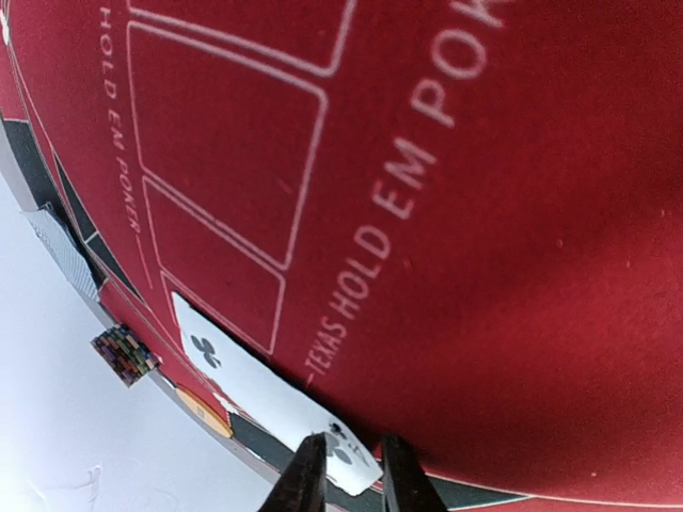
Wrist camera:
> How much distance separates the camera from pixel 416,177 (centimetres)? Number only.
4
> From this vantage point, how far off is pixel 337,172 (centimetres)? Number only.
5
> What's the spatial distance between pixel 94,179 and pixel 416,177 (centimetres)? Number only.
11
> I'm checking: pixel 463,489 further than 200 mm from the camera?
No
